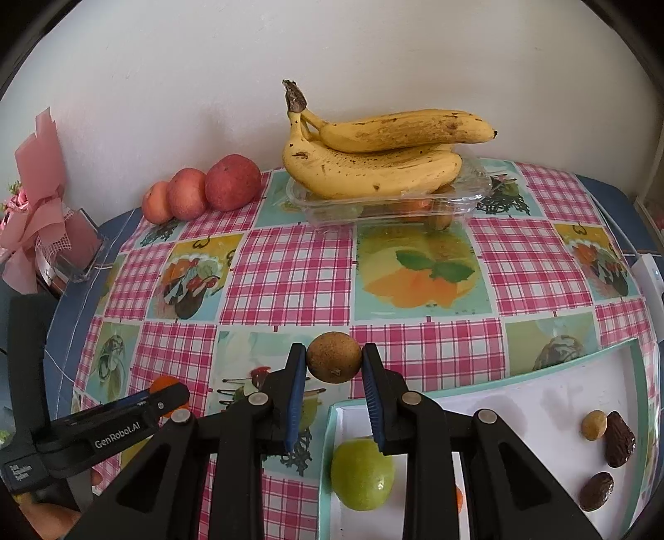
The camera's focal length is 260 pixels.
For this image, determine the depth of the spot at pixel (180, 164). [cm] about 35.2 cm
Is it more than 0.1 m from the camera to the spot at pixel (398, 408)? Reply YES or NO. NO
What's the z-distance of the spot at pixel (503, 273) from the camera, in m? about 0.191 m
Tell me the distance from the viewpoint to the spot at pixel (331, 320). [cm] about 20.2 cm
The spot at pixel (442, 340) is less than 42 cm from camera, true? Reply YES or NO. YES
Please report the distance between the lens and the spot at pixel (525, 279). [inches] about 7.2 in
